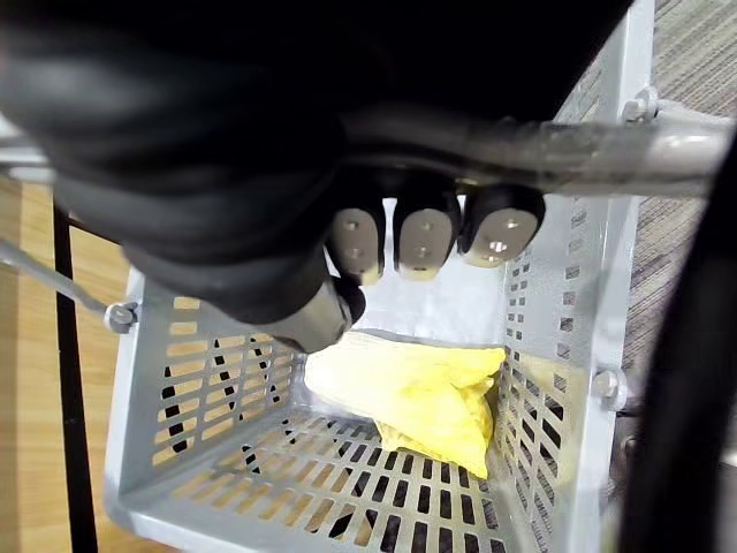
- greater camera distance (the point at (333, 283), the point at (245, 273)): The point at (333, 283).
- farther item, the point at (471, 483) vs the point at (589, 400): The point at (471, 483).
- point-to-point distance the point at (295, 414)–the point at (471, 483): 18 cm.
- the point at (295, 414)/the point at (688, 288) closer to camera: The point at (688, 288).
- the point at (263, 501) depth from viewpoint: 24 cm.
